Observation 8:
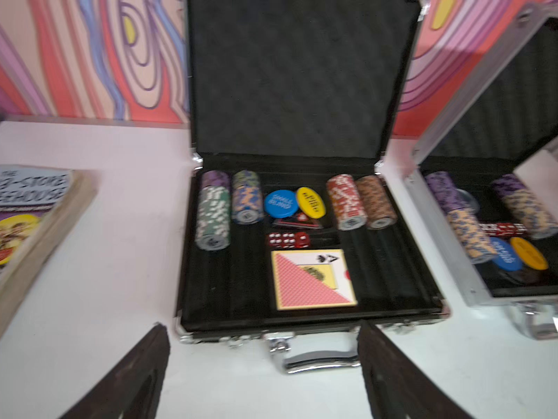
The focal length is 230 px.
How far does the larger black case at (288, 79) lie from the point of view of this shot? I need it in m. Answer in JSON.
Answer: {"result_m": 0.318}
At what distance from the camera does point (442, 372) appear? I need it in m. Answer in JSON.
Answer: {"result_m": 0.278}
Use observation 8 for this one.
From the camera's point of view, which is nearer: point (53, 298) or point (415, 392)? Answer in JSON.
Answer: {"result": "point (415, 392)"}
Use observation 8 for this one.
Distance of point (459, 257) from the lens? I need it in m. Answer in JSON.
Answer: {"result_m": 0.338}
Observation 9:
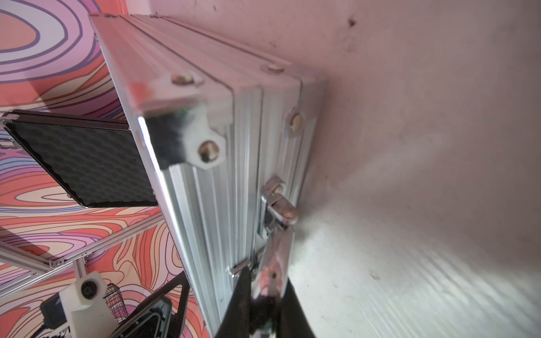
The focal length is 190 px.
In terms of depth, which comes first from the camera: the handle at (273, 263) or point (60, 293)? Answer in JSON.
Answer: {"result": "handle at (273, 263)"}
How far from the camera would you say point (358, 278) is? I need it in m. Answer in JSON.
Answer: {"result_m": 0.104}
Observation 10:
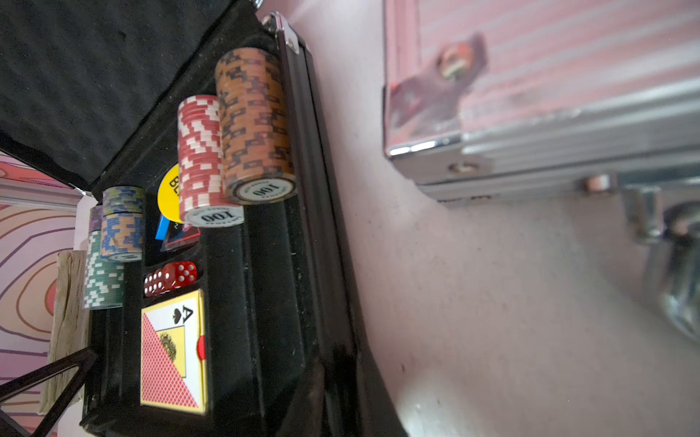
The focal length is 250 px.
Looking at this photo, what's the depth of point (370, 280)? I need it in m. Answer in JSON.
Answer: {"result_m": 0.125}
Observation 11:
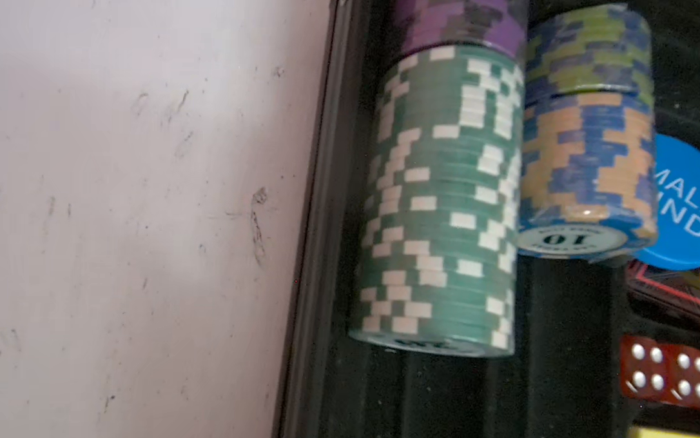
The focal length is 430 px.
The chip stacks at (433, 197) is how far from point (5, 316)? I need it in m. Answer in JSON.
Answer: {"result_m": 0.113}
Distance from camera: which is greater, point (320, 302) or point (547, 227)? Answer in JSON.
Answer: {"result": "point (547, 227)"}
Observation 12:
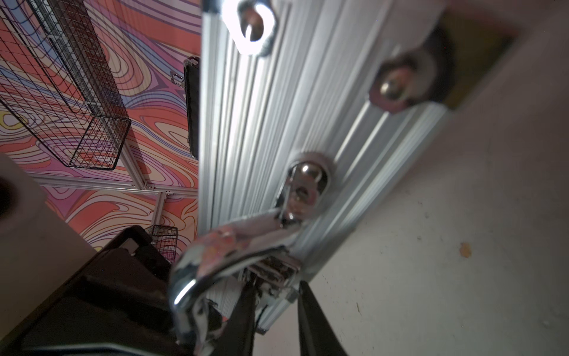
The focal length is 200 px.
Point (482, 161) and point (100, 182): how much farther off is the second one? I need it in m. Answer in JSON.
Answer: {"result_m": 0.727}
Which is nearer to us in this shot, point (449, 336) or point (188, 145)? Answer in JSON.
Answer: {"result": "point (449, 336)"}
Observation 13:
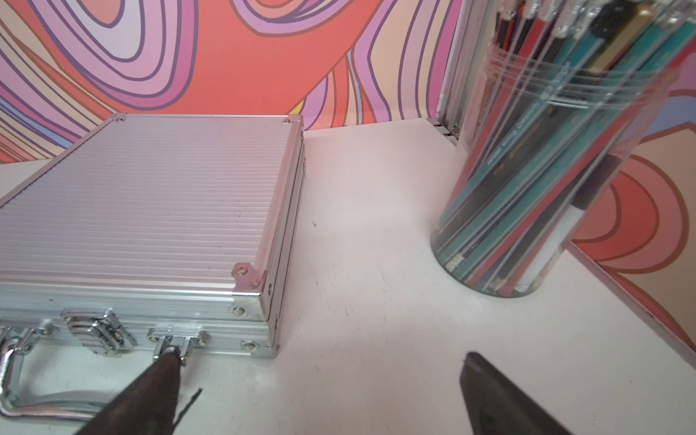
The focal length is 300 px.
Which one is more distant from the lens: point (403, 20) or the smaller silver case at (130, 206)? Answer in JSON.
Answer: {"result": "point (403, 20)"}
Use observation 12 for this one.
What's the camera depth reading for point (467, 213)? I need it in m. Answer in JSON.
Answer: {"result_m": 0.116}
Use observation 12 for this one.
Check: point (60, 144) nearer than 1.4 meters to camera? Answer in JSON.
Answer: {"result": true}
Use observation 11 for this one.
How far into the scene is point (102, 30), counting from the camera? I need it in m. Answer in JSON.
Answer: {"result_m": 0.127}
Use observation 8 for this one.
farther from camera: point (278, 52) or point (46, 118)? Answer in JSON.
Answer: {"result": "point (46, 118)"}
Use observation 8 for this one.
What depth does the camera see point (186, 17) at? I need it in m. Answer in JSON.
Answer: {"result_m": 0.262}
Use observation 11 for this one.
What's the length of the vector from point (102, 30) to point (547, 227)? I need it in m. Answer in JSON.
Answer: {"result_m": 0.140}
